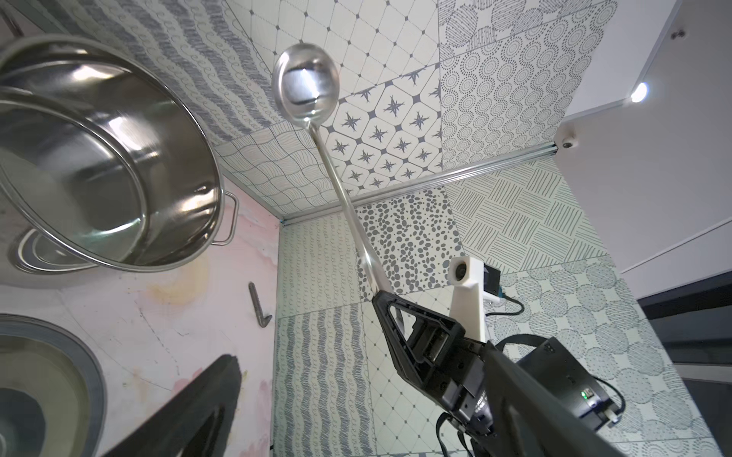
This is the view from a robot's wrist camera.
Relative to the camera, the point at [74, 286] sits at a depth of 36.2 cm.
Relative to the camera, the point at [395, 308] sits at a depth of 25.8 cm.
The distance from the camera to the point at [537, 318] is 65.6 cm.
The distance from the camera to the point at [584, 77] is 62.7 cm.
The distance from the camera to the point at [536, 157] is 82.3 cm.
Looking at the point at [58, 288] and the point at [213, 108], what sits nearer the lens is the point at [58, 288].
